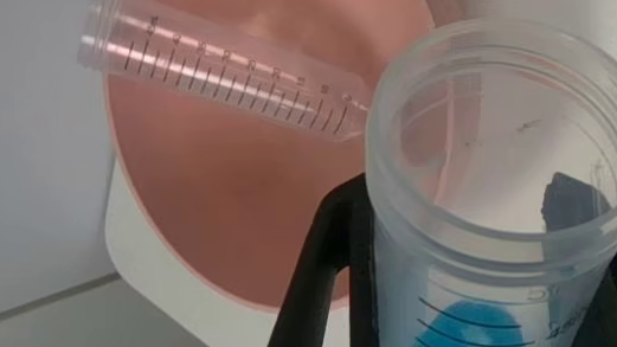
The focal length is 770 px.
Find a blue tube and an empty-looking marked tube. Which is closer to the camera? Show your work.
Blue tube: at (480, 306), depth ≈ 9.7 cm
Empty-looking marked tube: at (220, 75), depth ≈ 27.1 cm
Comparison: 9.7 < 27.1
Answer: blue tube
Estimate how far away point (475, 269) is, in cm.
9.2
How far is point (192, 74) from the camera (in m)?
0.270
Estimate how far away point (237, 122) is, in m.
0.323
